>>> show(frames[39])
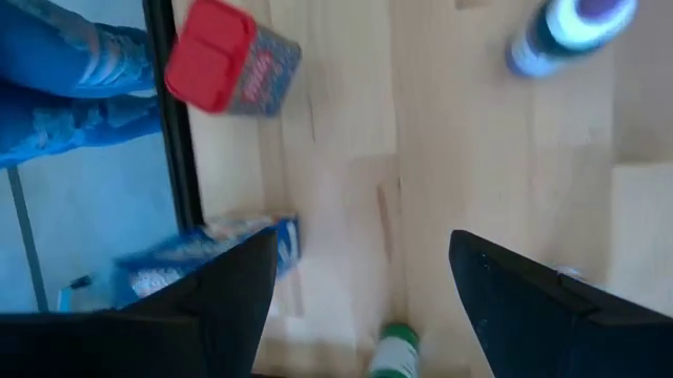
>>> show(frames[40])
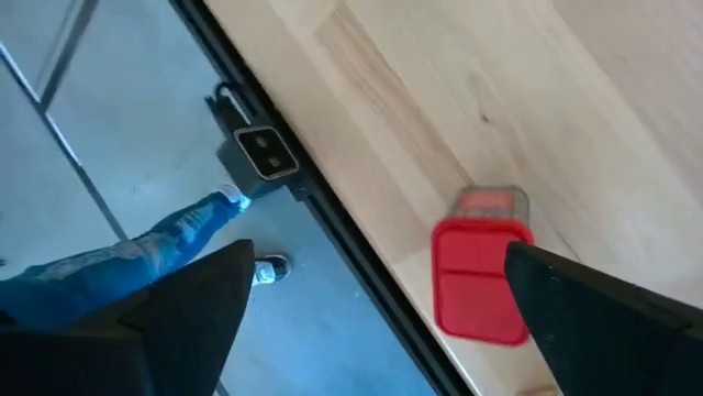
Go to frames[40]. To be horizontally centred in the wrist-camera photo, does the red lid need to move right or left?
left
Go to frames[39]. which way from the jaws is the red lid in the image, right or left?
left
